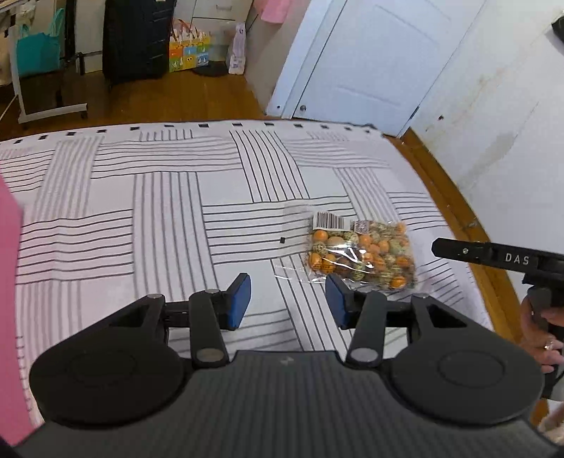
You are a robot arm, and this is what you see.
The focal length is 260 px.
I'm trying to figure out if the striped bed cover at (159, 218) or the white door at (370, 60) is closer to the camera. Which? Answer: The striped bed cover is closest.
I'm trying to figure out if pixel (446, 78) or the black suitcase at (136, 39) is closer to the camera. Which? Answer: The black suitcase at (136, 39) is closest.
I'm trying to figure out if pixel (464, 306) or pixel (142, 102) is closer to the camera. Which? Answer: Pixel (464, 306) is closest.
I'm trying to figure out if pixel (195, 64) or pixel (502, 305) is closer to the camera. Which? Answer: Pixel (502, 305) is closest.
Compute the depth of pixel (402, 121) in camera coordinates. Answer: It's about 151.4 cm away.
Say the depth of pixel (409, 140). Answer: Close to 159.4 cm.
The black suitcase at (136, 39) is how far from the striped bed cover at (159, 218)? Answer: It's about 124.4 cm.
